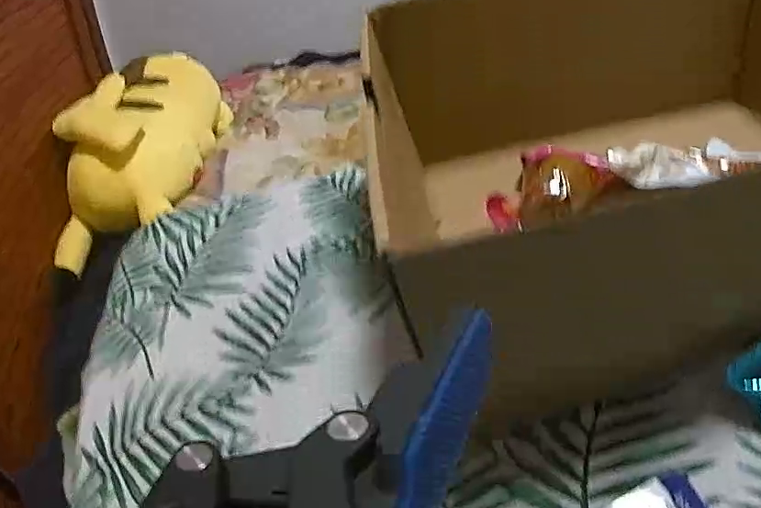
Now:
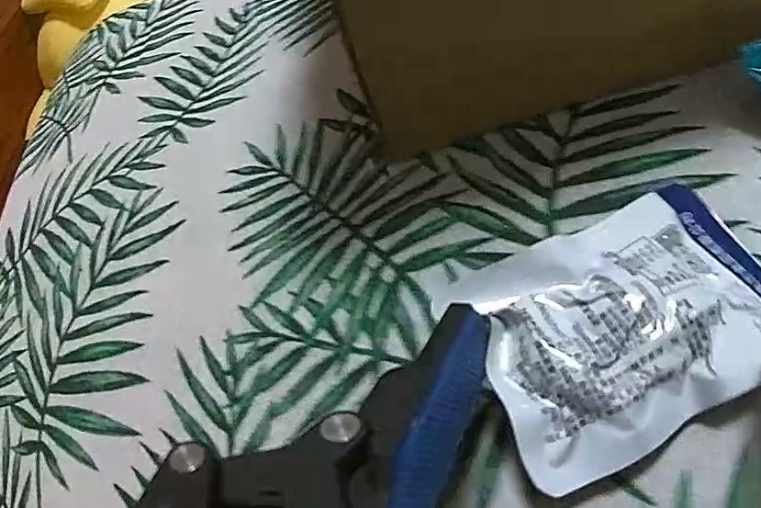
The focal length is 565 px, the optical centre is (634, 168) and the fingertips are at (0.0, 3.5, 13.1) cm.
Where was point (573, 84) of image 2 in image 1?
[598, 378]
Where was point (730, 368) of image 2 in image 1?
out of view
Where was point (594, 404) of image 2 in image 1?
out of view
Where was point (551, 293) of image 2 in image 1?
out of view
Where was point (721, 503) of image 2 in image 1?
out of view
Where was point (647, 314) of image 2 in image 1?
out of view
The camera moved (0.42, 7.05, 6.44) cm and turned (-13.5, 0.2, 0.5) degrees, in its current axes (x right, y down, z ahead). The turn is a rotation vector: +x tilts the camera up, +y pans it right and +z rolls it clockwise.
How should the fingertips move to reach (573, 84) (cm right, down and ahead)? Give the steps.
In image 1: (598, 378)
Lens distortion: too large to triangulate
Estimated depth ≈ 19.1 cm
Right of the camera = (x - centre x) × depth / focal length = (573 - 634) × 19.1 / 565 = -2.1 cm
Down from the camera = (y - centre y) × depth / focal length = (84 - 168) × 19.1 / 565 = -2.8 cm
Offset = (right, down, depth) - fingertips = (-2.1, -2.8, 19.1) - (0.0, 3.5, 13.1) = (-2.1, -6.3, 6.0) cm
Would the fingertips close on that exact spot? no
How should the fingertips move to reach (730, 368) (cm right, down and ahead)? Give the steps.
In image 1: out of view, so can't triangulate
Estimated depth ≈ 13.0 cm
Right of the camera ≈ 2.3 cm
Down from the camera ≈ 4.9 cm
Offset = (right, down, depth) - fingertips = (2.3, 4.9, 13.0) - (0.0, 3.5, 13.1) = (2.3, 1.4, -0.1) cm
Would the fingertips close on that exact spot? maybe
